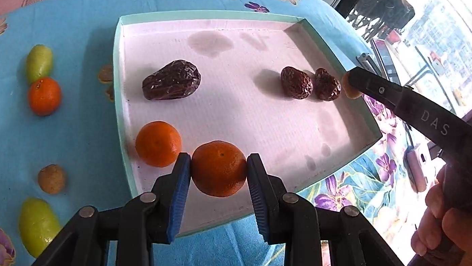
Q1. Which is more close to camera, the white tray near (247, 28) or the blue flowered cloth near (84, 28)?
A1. the blue flowered cloth

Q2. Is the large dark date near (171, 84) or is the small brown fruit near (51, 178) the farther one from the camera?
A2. the large dark date

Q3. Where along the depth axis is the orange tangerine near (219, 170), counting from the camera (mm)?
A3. 110 mm

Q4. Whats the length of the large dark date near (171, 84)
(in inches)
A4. 2.1 in

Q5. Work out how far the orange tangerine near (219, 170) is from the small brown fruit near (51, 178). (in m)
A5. 0.131 m

